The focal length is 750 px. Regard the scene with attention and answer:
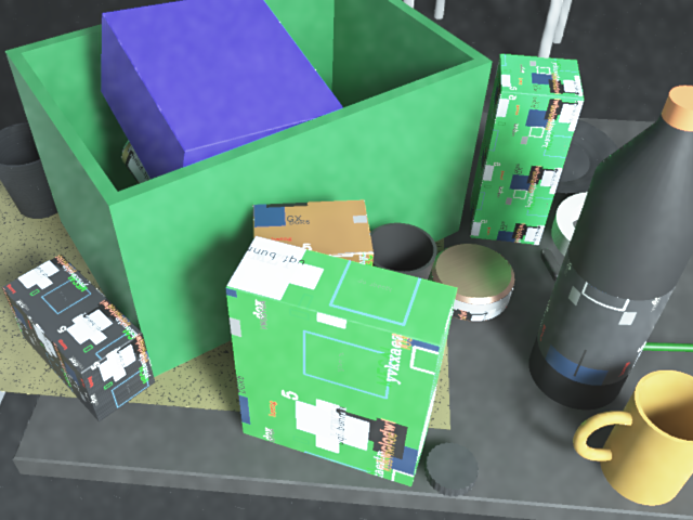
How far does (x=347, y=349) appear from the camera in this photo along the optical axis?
536mm

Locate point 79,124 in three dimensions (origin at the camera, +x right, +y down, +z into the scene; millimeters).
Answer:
(-282, -143, 778)

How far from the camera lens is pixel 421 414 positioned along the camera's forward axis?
56.2cm

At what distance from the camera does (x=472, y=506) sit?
0.65 m

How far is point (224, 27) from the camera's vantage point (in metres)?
0.68

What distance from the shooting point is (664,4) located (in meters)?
2.54

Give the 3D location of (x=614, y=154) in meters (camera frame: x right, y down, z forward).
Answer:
(0.200, -0.079, 0.566)

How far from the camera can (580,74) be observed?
87.69 inches

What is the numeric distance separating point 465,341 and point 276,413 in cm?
22.3

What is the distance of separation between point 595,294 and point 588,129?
0.45m

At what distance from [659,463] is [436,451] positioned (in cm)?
17.6

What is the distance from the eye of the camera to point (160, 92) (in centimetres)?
60.8

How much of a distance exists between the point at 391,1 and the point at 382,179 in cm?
20.2

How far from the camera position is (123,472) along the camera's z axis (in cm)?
64.9

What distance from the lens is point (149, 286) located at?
0.63 meters

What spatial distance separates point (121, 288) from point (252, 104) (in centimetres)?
20.0

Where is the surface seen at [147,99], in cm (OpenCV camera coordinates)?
(-16.5, -13.3, 61.4)

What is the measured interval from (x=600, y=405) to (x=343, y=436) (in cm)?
25.2
